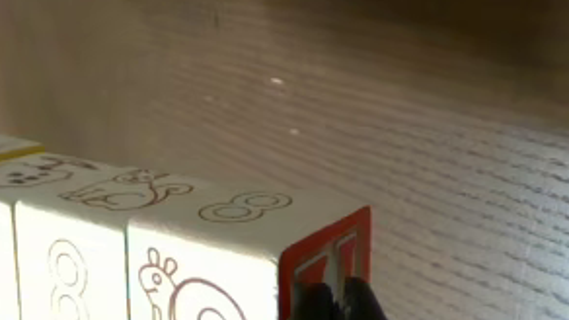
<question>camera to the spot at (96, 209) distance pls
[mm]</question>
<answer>118</answer>
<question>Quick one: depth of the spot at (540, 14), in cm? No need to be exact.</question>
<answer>13</answer>
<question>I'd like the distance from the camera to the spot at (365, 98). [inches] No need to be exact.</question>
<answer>7</answer>
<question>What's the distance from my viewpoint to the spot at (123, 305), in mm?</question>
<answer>112</answer>
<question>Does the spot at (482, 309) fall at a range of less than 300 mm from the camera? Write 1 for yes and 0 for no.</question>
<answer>1</answer>
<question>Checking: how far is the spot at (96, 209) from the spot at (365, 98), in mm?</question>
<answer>88</answer>
